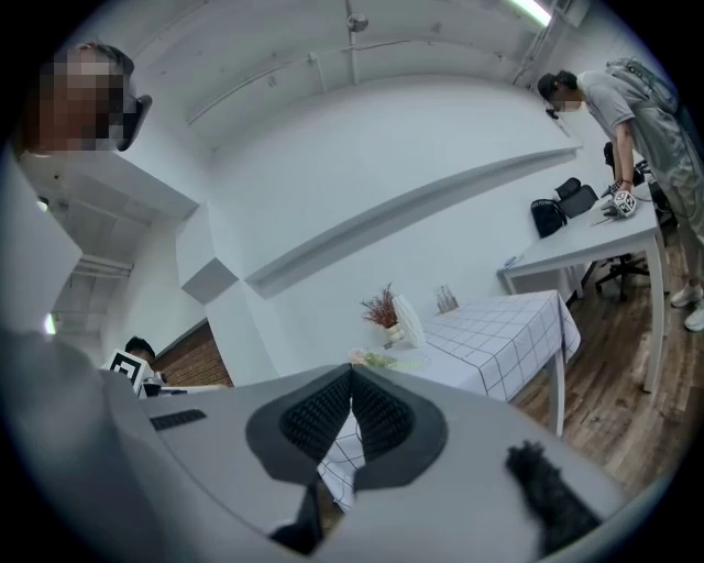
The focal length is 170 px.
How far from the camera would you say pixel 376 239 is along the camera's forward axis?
1080mm

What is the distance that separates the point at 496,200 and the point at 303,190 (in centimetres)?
151.0

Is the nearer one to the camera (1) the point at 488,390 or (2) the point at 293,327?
(1) the point at 488,390

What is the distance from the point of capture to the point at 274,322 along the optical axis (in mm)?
1055

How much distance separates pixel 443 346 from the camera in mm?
487

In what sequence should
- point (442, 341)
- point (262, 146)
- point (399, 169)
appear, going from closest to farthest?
point (442, 341), point (399, 169), point (262, 146)

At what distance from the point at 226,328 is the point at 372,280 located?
1.016 meters

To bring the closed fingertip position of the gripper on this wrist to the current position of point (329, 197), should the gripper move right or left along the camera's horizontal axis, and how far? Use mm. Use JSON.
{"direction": "left", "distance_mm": 154}

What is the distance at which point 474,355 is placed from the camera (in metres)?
0.345

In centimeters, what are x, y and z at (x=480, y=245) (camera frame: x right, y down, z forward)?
(89.7, -25.1, 101.3)

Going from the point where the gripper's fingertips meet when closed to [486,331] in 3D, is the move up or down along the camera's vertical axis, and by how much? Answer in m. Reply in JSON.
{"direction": "down", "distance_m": 0.099}

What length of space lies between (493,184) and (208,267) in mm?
2219

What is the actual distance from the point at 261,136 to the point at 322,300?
1.608m

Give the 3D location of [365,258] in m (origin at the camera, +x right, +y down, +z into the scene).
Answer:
(0.071, -0.142, 1.070)

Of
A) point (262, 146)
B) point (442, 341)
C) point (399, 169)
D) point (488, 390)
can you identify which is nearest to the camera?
point (488, 390)

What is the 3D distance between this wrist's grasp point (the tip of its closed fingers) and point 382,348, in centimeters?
75.7

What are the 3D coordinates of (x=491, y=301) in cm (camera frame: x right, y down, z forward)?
(58.0, 9.0, 58.9)

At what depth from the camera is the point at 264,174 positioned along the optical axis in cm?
105.4

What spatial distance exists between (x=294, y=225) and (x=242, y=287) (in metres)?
0.507

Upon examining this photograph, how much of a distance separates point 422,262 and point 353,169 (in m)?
0.773

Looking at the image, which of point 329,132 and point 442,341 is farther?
point 329,132

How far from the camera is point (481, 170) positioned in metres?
0.990

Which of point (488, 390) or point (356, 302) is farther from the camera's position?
point (356, 302)

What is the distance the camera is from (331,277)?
1074 millimetres

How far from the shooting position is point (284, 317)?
42.11 inches

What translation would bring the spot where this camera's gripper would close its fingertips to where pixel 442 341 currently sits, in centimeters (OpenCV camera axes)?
(31.6, 16.1, 42.0)

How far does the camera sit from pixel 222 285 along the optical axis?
3.008ft
